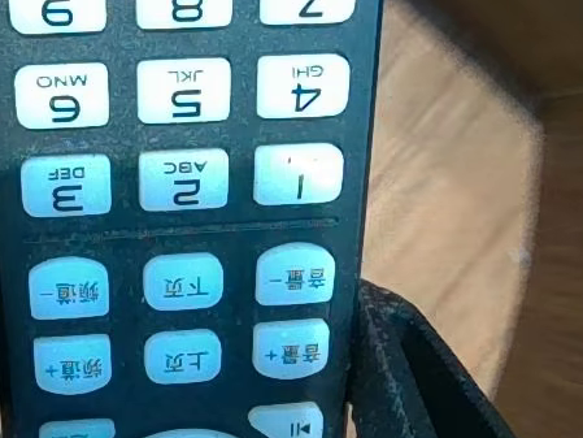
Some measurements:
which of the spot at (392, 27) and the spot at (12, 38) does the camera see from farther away spot at (392, 27)
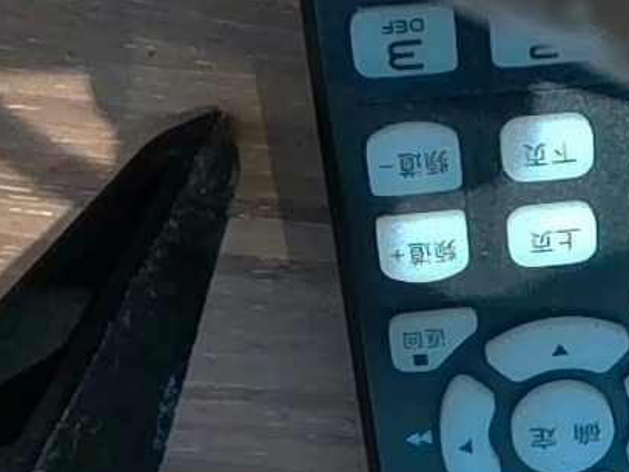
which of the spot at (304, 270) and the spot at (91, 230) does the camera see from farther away spot at (304, 270)
